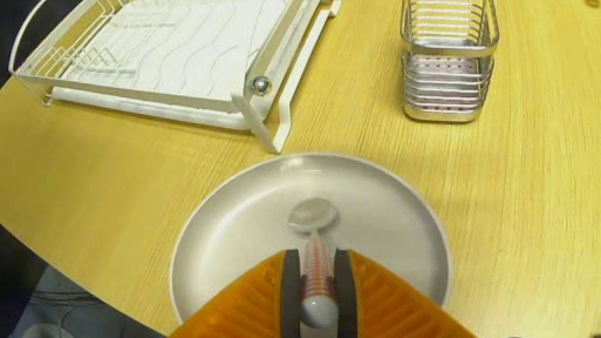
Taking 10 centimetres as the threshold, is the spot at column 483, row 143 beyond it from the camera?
yes
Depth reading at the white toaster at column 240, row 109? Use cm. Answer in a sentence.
I can't answer that: there isn't a white toaster in the photo.
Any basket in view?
yes
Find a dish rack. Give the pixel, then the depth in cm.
column 183, row 36, 44.4 centimetres
